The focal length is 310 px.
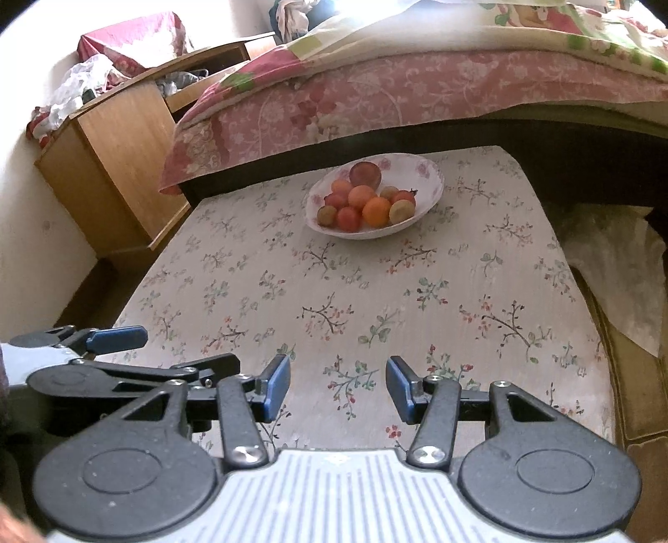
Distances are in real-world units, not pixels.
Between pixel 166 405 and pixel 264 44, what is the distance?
1914 millimetres

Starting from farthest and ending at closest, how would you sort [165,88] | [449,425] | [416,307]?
1. [165,88]
2. [416,307]
3. [449,425]

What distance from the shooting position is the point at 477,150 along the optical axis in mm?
410

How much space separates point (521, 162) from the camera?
0.409m

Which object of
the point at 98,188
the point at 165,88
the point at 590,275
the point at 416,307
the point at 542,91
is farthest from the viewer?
the point at 165,88

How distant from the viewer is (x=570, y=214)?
52.4 cm

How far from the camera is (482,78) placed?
1.112 feet

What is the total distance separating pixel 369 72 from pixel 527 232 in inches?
12.94

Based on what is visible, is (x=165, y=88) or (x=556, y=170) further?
(x=165, y=88)

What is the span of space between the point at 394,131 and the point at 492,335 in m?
0.351

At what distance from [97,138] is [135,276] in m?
0.570

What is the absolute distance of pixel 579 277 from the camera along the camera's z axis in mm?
484

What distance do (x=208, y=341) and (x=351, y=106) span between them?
1.298 feet

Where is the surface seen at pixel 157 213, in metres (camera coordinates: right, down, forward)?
(-0.599, -0.253, 0.889)

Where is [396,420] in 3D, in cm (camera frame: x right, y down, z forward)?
(4.4, 9.7, 21.4)

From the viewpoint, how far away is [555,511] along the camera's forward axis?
0.109 feet

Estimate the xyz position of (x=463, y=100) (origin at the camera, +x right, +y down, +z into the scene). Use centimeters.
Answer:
(18.4, -27.6, 36.6)

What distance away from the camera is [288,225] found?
0.431 meters

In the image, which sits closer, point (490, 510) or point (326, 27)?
point (490, 510)

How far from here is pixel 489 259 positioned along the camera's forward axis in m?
0.283

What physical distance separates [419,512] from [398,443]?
0.179 meters

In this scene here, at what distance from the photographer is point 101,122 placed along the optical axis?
2.035 ft

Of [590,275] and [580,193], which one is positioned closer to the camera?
[580,193]
